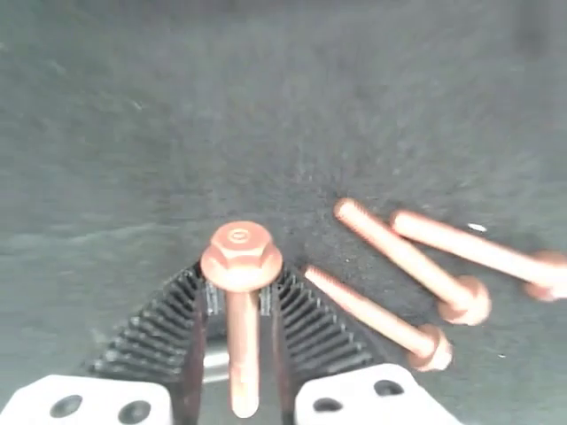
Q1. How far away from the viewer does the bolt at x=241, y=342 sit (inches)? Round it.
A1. around 5 in

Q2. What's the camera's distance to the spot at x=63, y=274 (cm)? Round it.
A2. around 16 cm

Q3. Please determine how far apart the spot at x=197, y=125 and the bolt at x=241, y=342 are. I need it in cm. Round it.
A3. around 7 cm

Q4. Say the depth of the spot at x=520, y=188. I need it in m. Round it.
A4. around 0.14 m

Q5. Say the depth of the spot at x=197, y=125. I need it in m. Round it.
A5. around 0.13 m

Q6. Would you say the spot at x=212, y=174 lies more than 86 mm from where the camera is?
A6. yep

